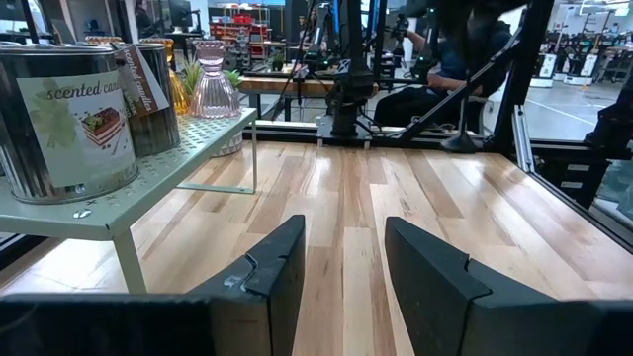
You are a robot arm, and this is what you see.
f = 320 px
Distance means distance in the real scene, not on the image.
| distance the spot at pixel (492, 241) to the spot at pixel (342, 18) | 51.6 cm |
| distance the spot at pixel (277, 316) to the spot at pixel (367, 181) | 52.1 cm |
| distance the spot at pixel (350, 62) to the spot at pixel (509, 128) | 38.1 cm |
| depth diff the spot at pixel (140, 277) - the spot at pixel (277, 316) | 15.5 cm |
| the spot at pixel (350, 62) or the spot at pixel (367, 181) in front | The spot at pixel (367, 181) |
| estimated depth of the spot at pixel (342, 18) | 66.1 cm |
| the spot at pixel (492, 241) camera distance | 41.4 cm |
